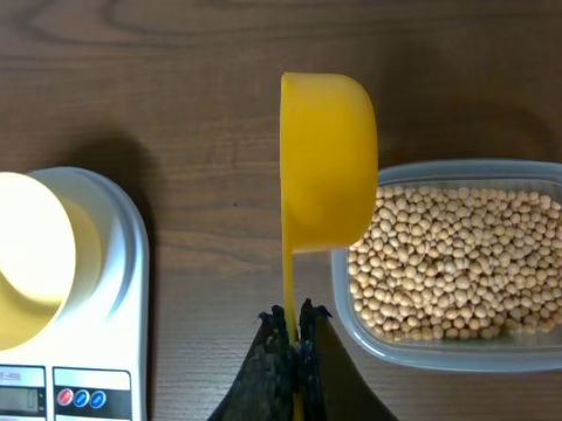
To land the fingertips on the white scale at pixel <68, 378>, translate the gripper 171 mm left, 174 mm down and 141 mm forward.
Aligning the TCP with the pale yellow bowl at pixel <11, 256> requires a shift to the left.
Along the gripper's pointing direction, the pale yellow bowl at pixel <11, 256> lies ahead of the fingertips by 176 mm.
